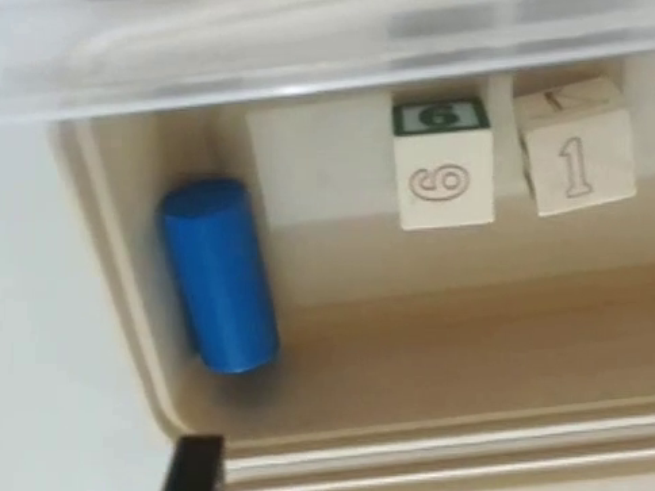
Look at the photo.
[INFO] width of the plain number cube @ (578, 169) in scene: 3.5 cm.
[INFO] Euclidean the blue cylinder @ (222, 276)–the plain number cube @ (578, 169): 12.6 cm.
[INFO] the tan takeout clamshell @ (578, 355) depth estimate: 36.3 cm.
